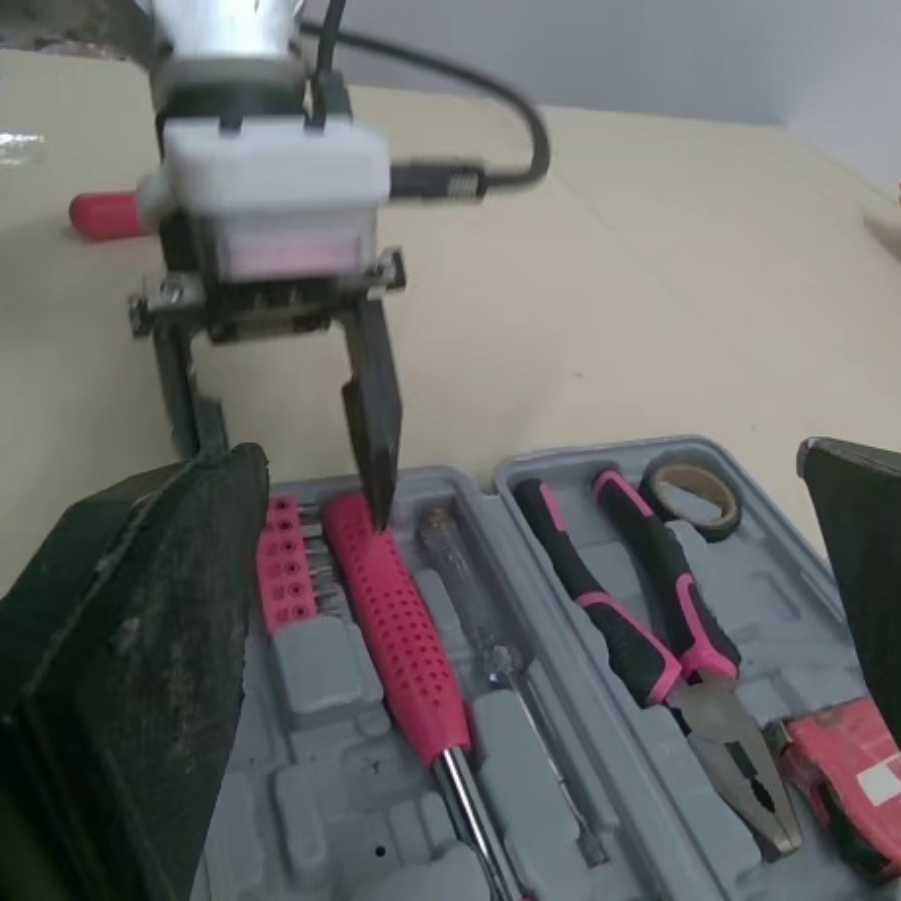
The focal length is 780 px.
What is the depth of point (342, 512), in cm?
27.2
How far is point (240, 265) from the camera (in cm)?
18.0
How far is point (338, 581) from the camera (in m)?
0.261
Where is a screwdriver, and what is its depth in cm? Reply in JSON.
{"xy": [411, 662], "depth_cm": 23.3}
